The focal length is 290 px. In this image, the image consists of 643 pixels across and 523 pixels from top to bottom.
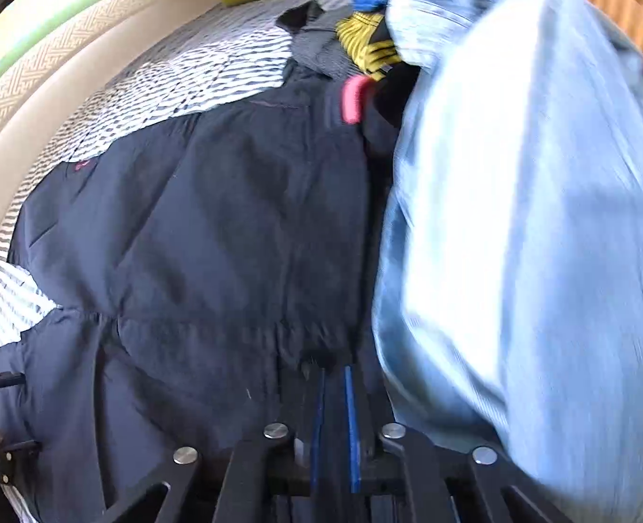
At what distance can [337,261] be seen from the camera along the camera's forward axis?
6.79 inches

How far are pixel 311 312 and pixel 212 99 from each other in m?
0.347

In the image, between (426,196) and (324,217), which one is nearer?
(426,196)

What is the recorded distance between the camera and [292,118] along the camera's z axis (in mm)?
224

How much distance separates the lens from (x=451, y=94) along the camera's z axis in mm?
97

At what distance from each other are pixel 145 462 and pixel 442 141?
23.3 cm

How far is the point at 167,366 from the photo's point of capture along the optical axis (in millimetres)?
153

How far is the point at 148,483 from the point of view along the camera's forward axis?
1.82 inches

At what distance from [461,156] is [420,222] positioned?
3.0 cm

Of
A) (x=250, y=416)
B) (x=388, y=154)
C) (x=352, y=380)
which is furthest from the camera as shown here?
(x=388, y=154)

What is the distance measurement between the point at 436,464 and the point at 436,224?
7.8 centimetres

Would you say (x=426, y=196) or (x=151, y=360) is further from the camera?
(x=151, y=360)

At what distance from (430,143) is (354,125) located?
0.098 meters

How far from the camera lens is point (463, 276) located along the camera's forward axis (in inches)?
3.50

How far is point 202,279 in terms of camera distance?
18.5 cm

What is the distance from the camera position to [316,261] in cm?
17.5

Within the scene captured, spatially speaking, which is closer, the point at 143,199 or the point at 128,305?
the point at 128,305

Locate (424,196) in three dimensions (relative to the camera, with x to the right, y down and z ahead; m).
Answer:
(0.039, -0.025, 0.104)

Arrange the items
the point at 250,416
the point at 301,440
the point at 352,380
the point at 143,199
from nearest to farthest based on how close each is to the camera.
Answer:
the point at 301,440, the point at 352,380, the point at 250,416, the point at 143,199

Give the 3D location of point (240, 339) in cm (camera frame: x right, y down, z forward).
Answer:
(-4.7, 4.4, 16.1)

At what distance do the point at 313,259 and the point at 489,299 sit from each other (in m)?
0.113

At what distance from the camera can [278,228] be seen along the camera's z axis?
0.627ft

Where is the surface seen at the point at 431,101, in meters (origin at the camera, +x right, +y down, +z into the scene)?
(0.046, -0.070, 0.106)
